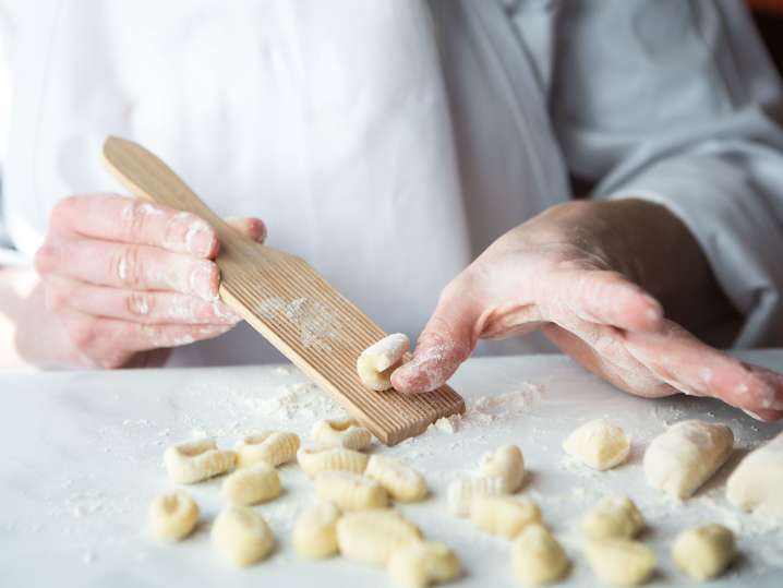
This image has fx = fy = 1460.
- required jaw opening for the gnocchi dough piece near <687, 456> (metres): 0.026
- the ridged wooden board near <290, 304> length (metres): 0.189
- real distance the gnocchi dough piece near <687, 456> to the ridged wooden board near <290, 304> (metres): 0.187
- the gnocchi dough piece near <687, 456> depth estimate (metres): 0.571
